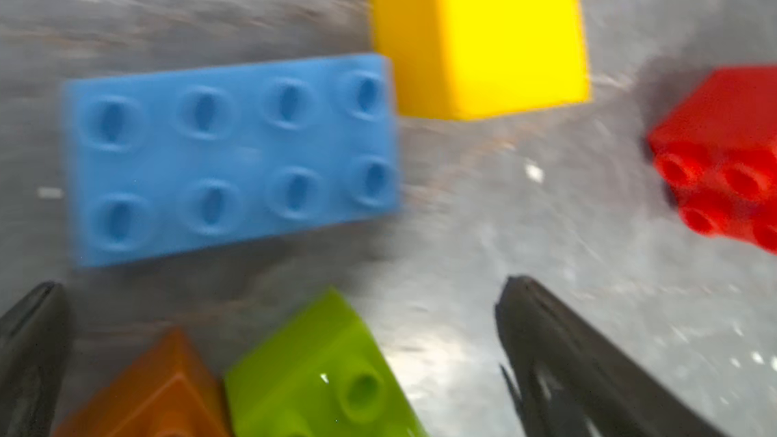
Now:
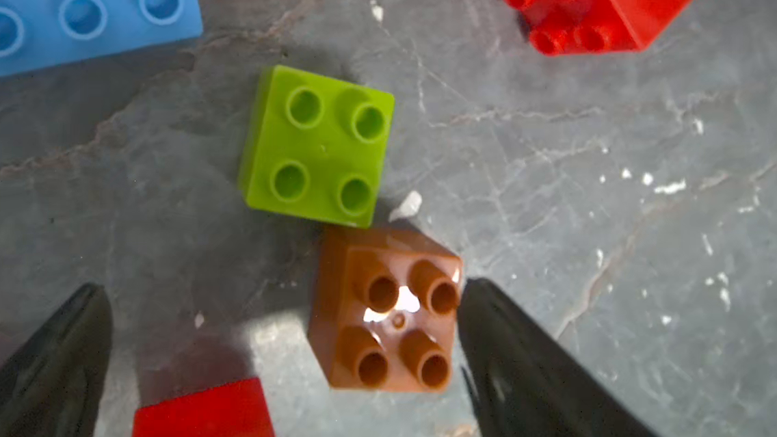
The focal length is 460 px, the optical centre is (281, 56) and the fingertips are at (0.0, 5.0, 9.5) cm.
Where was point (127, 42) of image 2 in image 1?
[330, 219]
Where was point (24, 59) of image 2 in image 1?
[229, 235]
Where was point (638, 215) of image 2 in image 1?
[768, 404]
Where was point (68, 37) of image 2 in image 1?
[277, 213]
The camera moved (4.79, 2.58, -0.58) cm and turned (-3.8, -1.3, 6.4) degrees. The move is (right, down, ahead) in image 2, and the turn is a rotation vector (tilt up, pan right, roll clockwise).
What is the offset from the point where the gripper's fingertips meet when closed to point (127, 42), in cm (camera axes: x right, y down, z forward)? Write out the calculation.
Match in image 1: (330, 219)
Lens distortion: small
With the camera's turn undone = (330, 219) rotated by (3.8, 1.3, -6.4) degrees = (355, 179)
Disparity in x = 355 - 127 = 228 px
Pixels from centre = 355 - 281 = 74 px
Depth = (focal length * move right - pixels from centre * move ahead) / disparity = (460 * 4.79 - 74 * (-0.58)) / 228 = (2203.4 - (-42.92)) / 228 = 2246.32 / 228 = 9.9 cm
Right of the camera = (x - centre x) * depth / focal length = (127 - 281) * 9.9 / 460 = -3.3 cm
Down from the camera = (y - centre y) * depth / focal length = (42 - 56) * 9.9 / 460 = -0.3 cm
From the fingertips = (right, down, depth) - fingertips = (-3.3, -0.3, 9.9) - (0.0, 5.0, 9.5) = (-3.3, -5.3, 0.4) cm
Between the fingers? no
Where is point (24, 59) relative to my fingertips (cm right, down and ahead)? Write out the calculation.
Match in image 1: (229, 235)
Lens distortion: small
With the camera's turn undone = (229, 235) rotated by (3.8, 1.3, -6.4) degrees = (259, 204)
Disparity in x = 259 - 24 = 235 px
Pixels from centre = 259 - 281 = -22 px
Depth = (focal length * move right - pixels from centre * move ahead) / disparity = (460 * 4.79 - (-22) * (-0.58)) / 235 = (2203.4 - 12.76) / 235 = 2190.64 / 235 = 9.3 cm
Right of the camera = (x - centre x) * depth / focal length = (24 - 281) * 9.3 / 460 = -5.2 cm
Down from the camera = (y - centre y) * depth / focal length = (59 - 56) * 9.3 / 460 = 0.1 cm
From the fingertips = (right, down, depth) - fingertips = (-5.2, 0.1, 9.3) - (0.0, 5.0, 9.5) = (-5.2, -4.9, -0.2) cm
Between the fingers? no
